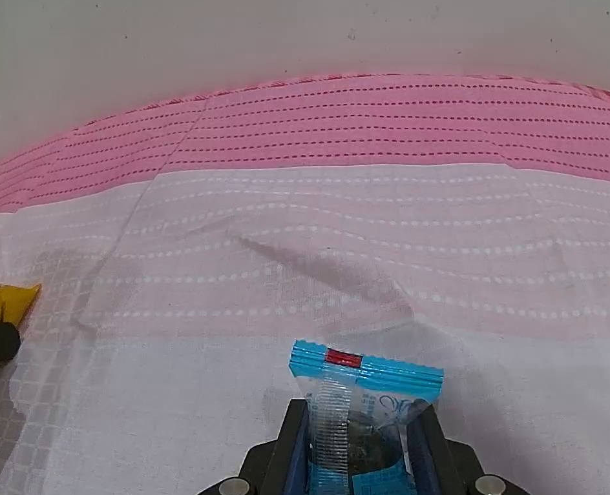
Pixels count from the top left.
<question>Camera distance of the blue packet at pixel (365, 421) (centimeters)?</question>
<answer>9.9</answer>
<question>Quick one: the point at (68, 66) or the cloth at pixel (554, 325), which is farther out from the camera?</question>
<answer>point at (68, 66)</answer>
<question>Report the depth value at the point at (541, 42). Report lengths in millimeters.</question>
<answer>294</answer>
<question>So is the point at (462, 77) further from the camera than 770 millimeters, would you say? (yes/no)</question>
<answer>No.</answer>
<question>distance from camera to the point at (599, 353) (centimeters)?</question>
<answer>12.1</answer>
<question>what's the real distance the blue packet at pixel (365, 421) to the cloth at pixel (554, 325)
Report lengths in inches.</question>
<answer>3.6</answer>
